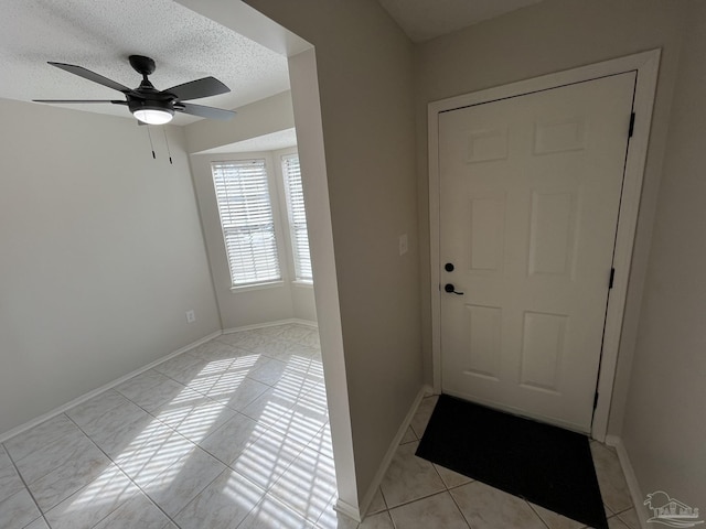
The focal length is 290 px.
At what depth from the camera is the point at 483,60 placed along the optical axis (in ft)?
5.29

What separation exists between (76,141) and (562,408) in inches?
166

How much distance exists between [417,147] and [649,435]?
6.33 feet

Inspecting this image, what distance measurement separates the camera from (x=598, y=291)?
1.60 m

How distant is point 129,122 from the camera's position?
9.13ft

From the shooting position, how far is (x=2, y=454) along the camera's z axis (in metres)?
2.01

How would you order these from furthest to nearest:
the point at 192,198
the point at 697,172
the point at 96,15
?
the point at 192,198, the point at 96,15, the point at 697,172

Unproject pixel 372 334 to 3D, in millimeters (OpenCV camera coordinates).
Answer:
(99, 361, 1492)

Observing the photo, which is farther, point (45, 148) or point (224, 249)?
point (224, 249)

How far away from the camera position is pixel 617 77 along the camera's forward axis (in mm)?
1369

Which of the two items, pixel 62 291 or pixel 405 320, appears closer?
pixel 405 320

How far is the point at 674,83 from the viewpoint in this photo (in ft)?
4.18

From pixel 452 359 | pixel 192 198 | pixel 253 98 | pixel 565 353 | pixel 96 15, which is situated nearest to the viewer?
pixel 96 15

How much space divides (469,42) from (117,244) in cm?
327

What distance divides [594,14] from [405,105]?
92 cm

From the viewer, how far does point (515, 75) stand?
1554mm

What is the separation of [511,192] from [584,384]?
124 centimetres

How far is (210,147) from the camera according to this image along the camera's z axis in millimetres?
3086

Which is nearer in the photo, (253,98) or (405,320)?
(405,320)

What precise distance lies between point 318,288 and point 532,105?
4.89ft

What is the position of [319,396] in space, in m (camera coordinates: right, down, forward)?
(-0.28, 1.09, 2.40)

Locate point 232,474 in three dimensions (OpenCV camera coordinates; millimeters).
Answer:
(-717, 1248, 1720)

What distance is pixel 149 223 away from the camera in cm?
297
